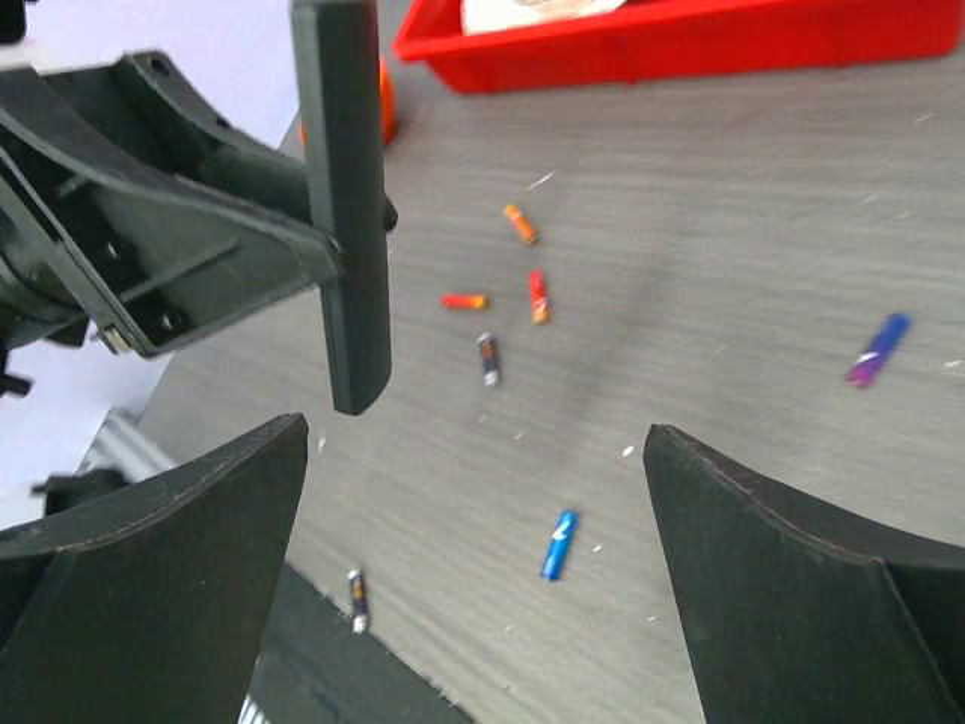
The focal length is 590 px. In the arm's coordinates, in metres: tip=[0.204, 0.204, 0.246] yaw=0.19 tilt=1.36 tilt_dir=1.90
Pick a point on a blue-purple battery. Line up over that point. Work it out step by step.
Blue-purple battery: at (561, 539)
Spot straight below the gripper: (710, 545)
Error right in the picture: about -0.085 m
Error up in the picture: about 0.009 m
Picture right, in the arm's axes = (cos(yaw), sin(yaw)) = (cos(0.19), sin(0.19)) = (0.982, 0.189)
Picture up, in the arm's axes = (-sin(yaw), cos(yaw)) = (-0.189, 0.982)
Move = error right * picture right + error up * picture up = -0.085 * (0.982, 0.189) + 0.009 * (-0.189, 0.982) = (-0.085, -0.007) m
Goal = tip + move = (0.204, 0.204) + (-0.085, -0.007) = (0.119, 0.197) m
Distance to move = sqrt((-0.085)^2 + (-0.007)^2) = 0.085 m
Lined up before the move (within 0.02 m)? 0.085 >= 0.02, so no
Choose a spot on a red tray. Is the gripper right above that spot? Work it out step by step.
Red tray: at (658, 38)
Spot straight below the gripper: (710, 545)
Error right in the picture: about 0.033 m, after correcting for the viewing angle (in raw pixels, the point is left of the landing spot)
Error up in the picture: about 0.325 m
Picture right, in the arm's axes = (cos(yaw), sin(yaw)) = (cos(0.19), sin(0.19)) = (0.982, 0.189)
Picture up, in the arm's axes = (-sin(yaw), cos(yaw)) = (-0.189, 0.982)
Move = error right * picture right + error up * picture up = 0.033 * (0.982, 0.189) + 0.325 * (-0.189, 0.982) = (-0.029, 0.325) m
Goal = tip + move = (0.204, 0.204) + (-0.029, 0.325) = (0.175, 0.529) m
Distance to move = sqrt((-0.029)^2 + 0.325^2) = 0.326 m
Lined up (within 0.02 m)? 0.326 >= 0.02, so no
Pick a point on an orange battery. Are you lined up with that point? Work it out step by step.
Orange battery: at (523, 227)
Spot straight below the gripper: (710, 545)
Error right in the picture: about -0.099 m
Error up in the picture: about 0.247 m
Picture right, in the arm's axes = (cos(yaw), sin(yaw)) = (cos(0.19), sin(0.19)) = (0.982, 0.189)
Picture up, in the arm's axes = (-sin(yaw), cos(yaw)) = (-0.189, 0.982)
Move = error right * picture right + error up * picture up = -0.099 * (0.982, 0.189) + 0.247 * (-0.189, 0.982) = (-0.144, 0.224) m
Goal = tip + move = (0.204, 0.204) + (-0.144, 0.224) = (0.060, 0.428) m
Distance to move = sqrt((-0.144)^2 + 0.224^2) = 0.266 m
Lined up (within 0.02 m)? 0.266 >= 0.02, so no
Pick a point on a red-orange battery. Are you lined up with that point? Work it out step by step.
Red-orange battery: at (537, 285)
Spot straight below the gripper: (710, 545)
Error right in the picture: about -0.091 m
Error up in the picture: about 0.192 m
Picture right, in the arm's axes = (cos(yaw), sin(yaw)) = (cos(0.19), sin(0.19)) = (0.982, 0.189)
Picture up, in the arm's axes = (-sin(yaw), cos(yaw)) = (-0.189, 0.982)
Move = error right * picture right + error up * picture up = -0.091 * (0.982, 0.189) + 0.192 * (-0.189, 0.982) = (-0.126, 0.171) m
Goal = tip + move = (0.204, 0.204) + (-0.126, 0.171) = (0.078, 0.375) m
Distance to move = sqrt((-0.126)^2 + 0.171^2) = 0.212 m
Lined up (within 0.02 m)? 0.212 >= 0.02, so no
